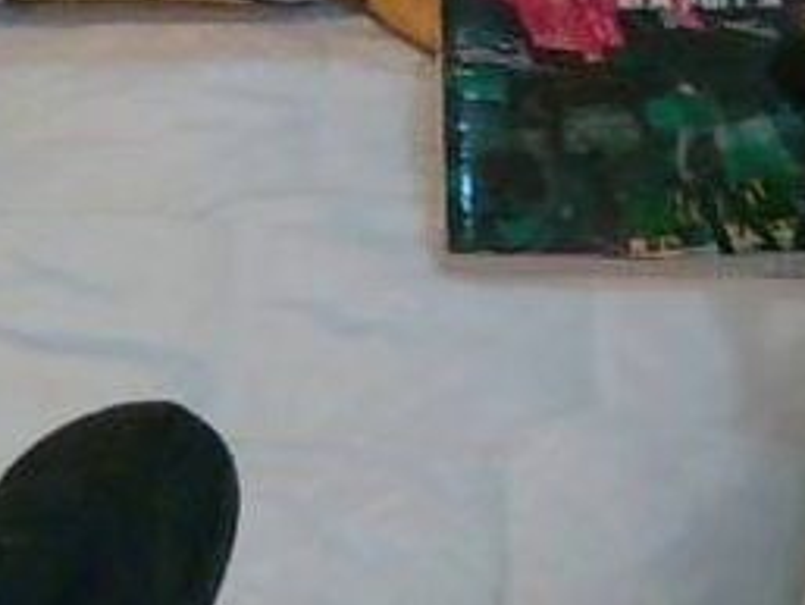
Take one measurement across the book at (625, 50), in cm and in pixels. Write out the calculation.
Physical size ≈ 12.1 cm
Endpoints: (441, 55), (773, 47)
Apparent size = √((773 − 441)² + (55 − 47)²) = 332 px
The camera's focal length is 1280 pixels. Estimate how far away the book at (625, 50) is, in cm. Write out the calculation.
Depth = focal length × physical size / apparent size = 1280 × 12.1 / 332 = 46.7 cm
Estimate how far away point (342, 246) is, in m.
0.429
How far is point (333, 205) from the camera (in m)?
0.438
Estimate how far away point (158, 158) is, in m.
0.445
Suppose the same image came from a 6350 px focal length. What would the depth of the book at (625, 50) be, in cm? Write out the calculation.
Depth = focal length × physical size / apparent size = 6350 × 12.1 / 332 = 231.4 cm
